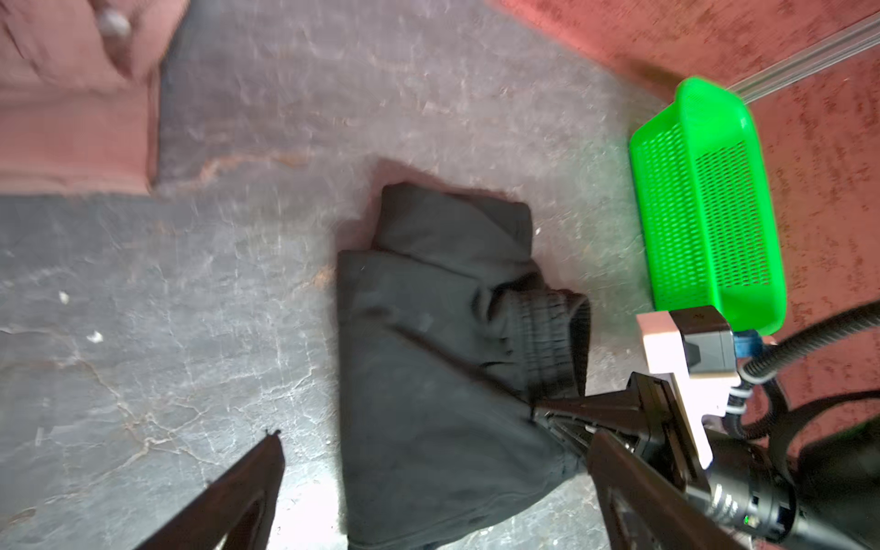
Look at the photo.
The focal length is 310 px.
Euclidean distance to the black cloth @ column 462, row 342 from fingertips	18 centimeters
